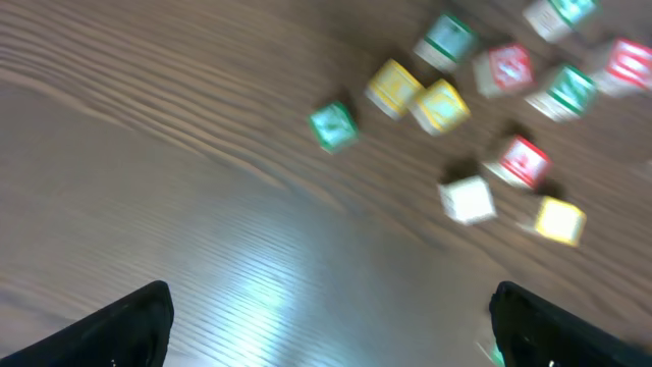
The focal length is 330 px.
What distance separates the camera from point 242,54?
29.9 cm

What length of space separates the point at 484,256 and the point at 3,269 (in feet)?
1.480

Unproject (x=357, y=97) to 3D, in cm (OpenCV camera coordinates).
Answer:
(2.6, -7.9, 30.0)

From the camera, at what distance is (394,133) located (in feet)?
0.987

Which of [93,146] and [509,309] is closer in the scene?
[509,309]

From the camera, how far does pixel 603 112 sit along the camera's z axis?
0.298 metres

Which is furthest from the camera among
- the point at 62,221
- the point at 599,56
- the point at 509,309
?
the point at 62,221

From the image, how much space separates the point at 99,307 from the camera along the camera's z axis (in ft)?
1.019

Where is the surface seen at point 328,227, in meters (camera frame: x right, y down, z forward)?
(0.000, 0.040, 0.306)

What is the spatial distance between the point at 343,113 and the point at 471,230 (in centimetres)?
16.0

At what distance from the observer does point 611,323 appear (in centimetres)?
30.7

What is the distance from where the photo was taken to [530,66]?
297mm

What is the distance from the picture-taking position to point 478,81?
0.297 m

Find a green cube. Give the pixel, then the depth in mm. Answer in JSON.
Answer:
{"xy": [333, 125], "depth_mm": 271}

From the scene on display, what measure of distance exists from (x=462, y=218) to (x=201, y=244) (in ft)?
0.765

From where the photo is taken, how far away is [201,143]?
0.303 m

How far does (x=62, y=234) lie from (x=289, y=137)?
23.3 cm
